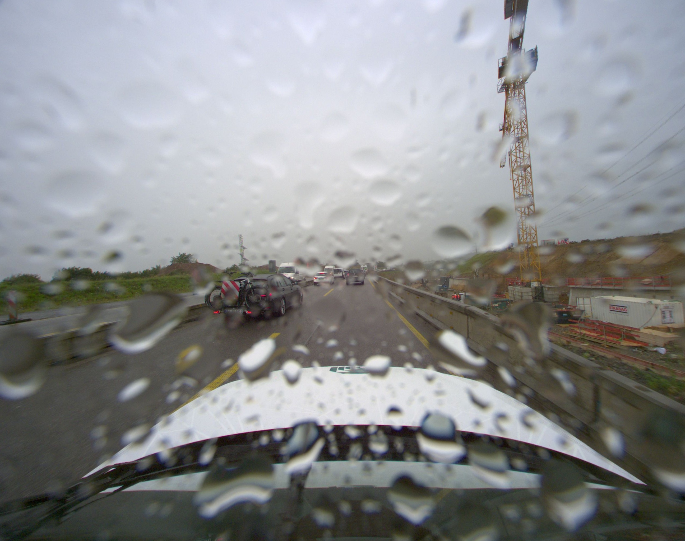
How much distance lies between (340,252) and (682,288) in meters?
35.0

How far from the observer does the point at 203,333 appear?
648 centimetres

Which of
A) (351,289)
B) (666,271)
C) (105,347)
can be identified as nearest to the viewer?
(105,347)

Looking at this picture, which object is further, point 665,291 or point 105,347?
point 665,291

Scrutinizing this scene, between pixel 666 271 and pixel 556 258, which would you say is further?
pixel 556 258

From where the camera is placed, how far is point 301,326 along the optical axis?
727cm

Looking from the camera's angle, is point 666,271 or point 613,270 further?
point 613,270

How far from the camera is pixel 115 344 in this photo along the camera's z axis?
5.69m

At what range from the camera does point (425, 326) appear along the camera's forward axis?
679 centimetres

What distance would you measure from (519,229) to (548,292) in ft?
29.1

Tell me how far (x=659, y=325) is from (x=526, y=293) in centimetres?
1140

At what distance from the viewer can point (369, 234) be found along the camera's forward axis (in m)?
30.9

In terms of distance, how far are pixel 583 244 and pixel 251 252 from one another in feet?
321

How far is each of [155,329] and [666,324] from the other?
3615 centimetres

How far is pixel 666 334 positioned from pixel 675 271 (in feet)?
65.8

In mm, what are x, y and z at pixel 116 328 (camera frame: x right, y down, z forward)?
(-5187, 1313, 5750)

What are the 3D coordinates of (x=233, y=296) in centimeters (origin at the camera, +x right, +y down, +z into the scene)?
(-304, 73, 686)

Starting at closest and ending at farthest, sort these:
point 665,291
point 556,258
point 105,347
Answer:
1. point 105,347
2. point 665,291
3. point 556,258

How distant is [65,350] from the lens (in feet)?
15.5

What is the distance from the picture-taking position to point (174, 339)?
6.24 m

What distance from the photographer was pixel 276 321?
7.56 m

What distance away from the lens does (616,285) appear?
109ft

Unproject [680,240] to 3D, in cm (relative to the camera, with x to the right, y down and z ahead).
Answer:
(6472, -543, 4981)
